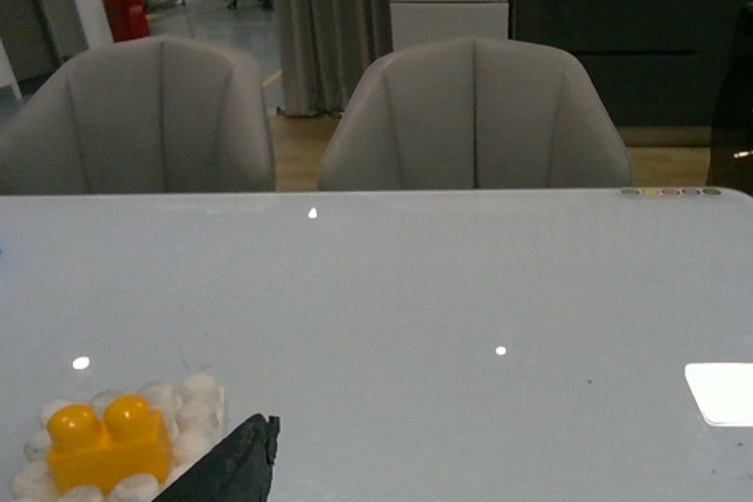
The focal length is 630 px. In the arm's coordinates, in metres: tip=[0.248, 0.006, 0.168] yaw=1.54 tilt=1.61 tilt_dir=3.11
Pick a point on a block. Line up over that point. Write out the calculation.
Block: pixel (108, 444)
Spot straight below the gripper: below the image
Gap right in the image ≈ -0.225 m
Gap up in the image ≈ 0.208 m
Image right, in the arm's axes = (cos(yaw), sin(yaw)) = (cos(1.54), sin(1.54)) = (0.031, 1.000)
Image up, in the arm's axes = (-sin(yaw), cos(yaw)) = (-1.000, 0.031)
Move = gap right × image right + gap up × image up = -0.225 × (0.031, 1.000) + 0.208 × (-1.000, 0.031) = (-0.215, -0.219) m
Goal = tip + move = (0.248, 0.006) + (-0.215, -0.219) = (0.033, -0.213) m
Length of the move = √((-0.215)² + (-0.219)²) = 0.307 m
Lined up already (within 0.02 m)? 0.307 ≥ 0.02, so no
